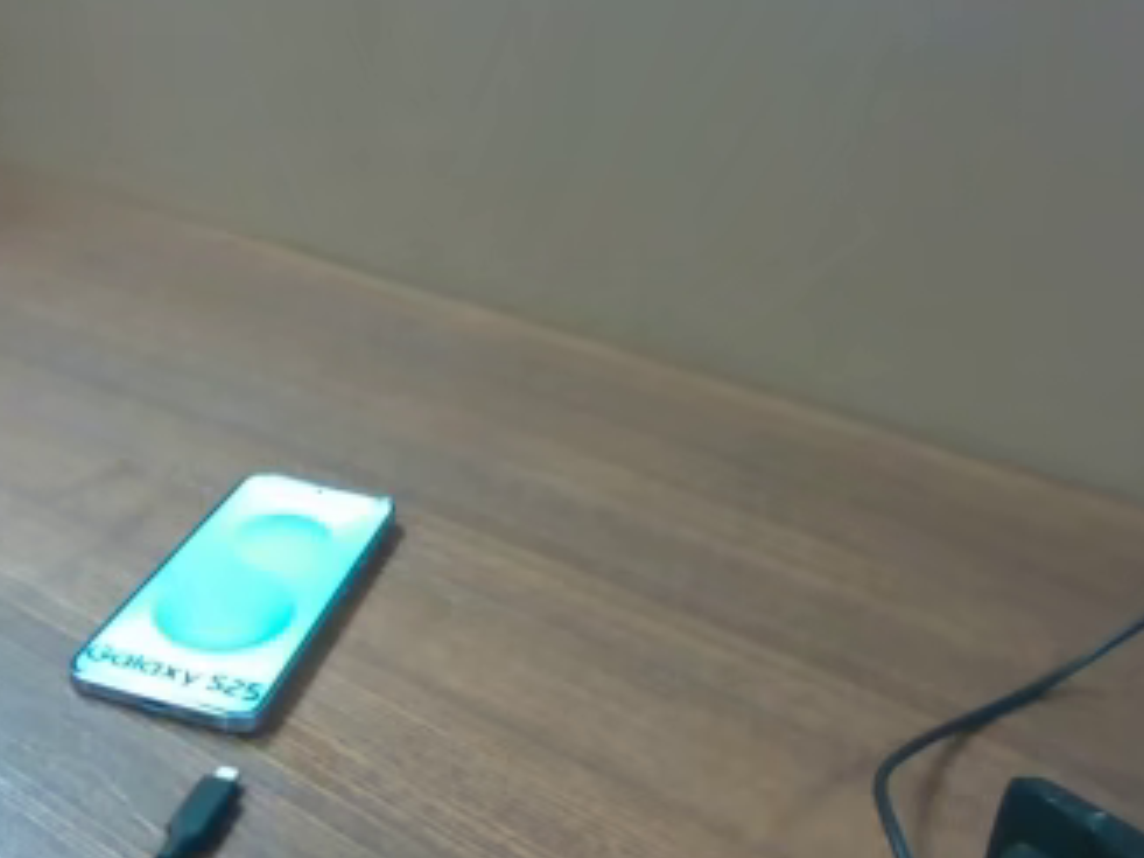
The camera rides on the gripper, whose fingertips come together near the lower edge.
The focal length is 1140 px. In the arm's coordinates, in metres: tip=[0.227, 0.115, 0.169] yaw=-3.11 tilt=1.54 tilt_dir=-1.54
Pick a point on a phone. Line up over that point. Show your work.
Phone: at (197, 646)
Where the gripper would land: below the picture
Gap right in the picture ~ -0.069 m
Gap up in the picture ~ 0.237 m
Picture right, in the arm's axes = (cos(yaw), sin(yaw)) = (cos(-3.11), sin(-3.11)) = (-1.000, -0.032)
Picture up, in the arm's axes = (-sin(yaw), cos(yaw)) = (0.032, -1.000)
Move = gap right * picture right + gap up * picture up = -0.069 * (-1.000, -0.032) + 0.237 * (0.032, -1.000) = (0.077, -0.235) m
Target = tip + move = (0.227, 0.115) + (0.077, -0.235) = (0.304, -0.120) m
Distance to move = sqrt(0.077**2 + (-0.235)**2) = 0.247 m
Lined up before the move (within 0.02 m)? 0.247 >= 0.02, so no
